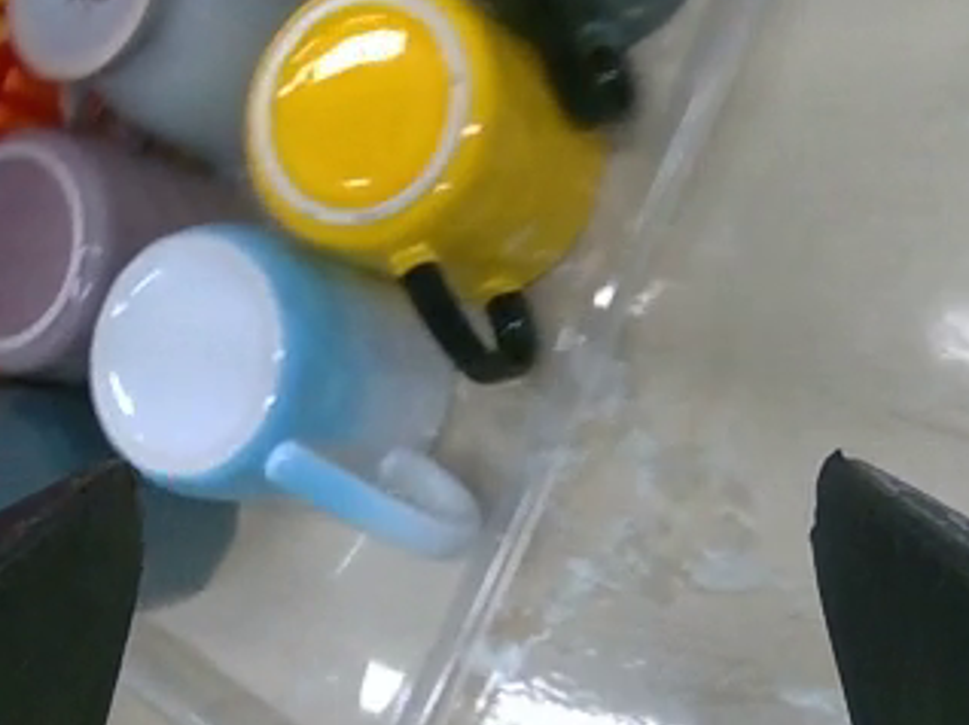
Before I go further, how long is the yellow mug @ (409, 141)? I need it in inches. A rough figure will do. Estimated 4 in.
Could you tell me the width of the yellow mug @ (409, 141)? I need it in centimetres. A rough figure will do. The yellow mug @ (409, 141): about 8 cm.
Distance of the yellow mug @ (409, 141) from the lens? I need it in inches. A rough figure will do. Roughly 13 in from the viewpoint.
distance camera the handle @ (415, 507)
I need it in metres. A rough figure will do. The camera is 0.38 m from the handle @ (415, 507).
